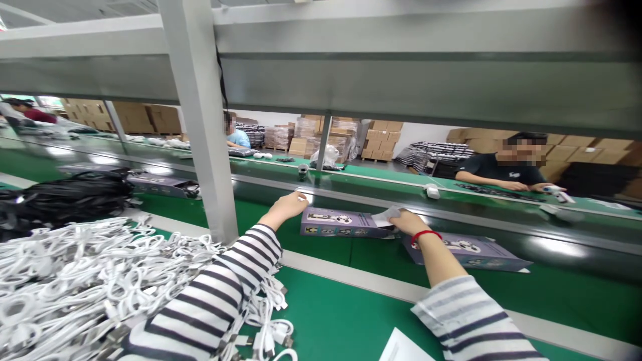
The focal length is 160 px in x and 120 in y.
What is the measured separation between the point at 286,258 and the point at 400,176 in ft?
3.569

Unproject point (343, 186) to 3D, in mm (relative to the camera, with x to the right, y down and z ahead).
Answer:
(146, 45, 978)

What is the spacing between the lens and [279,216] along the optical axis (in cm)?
30.1

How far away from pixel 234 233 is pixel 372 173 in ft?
3.237

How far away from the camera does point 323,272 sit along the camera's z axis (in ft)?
1.023

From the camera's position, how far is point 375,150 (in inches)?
212.96

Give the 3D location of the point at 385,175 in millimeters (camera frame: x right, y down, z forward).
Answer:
(469, -48, 1135)

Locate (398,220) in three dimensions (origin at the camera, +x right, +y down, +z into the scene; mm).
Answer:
(179, 122, 362)

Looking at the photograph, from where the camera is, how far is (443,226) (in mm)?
574

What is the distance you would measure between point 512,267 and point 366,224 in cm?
34.0

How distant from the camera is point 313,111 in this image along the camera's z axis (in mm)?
948

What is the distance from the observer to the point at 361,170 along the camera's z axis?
1.183 metres

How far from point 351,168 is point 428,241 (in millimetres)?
996

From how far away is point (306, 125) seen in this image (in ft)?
18.392

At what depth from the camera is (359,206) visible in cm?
88.2

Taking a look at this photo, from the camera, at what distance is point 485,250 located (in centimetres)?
35.0
